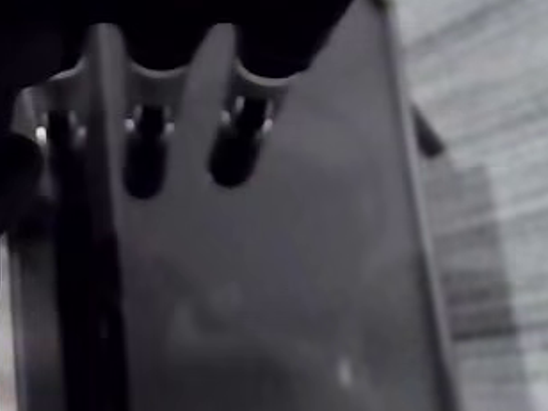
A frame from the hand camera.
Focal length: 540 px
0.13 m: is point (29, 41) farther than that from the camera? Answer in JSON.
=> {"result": false}
